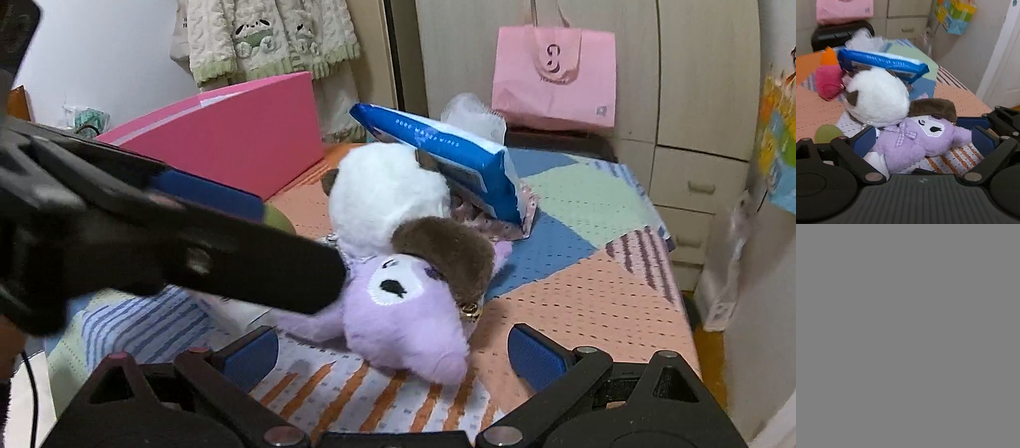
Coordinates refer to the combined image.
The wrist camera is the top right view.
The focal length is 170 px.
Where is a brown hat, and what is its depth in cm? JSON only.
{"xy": [932, 107], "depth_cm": 20.1}
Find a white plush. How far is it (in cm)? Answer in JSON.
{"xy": [877, 96], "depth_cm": 18.6}
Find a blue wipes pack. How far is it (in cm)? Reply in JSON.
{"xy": [884, 62], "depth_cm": 21.5}
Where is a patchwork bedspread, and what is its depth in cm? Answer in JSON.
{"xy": [807, 112], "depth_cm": 21.3}
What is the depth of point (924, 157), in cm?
19.7
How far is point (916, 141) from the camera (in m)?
0.18
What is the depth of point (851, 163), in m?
0.07
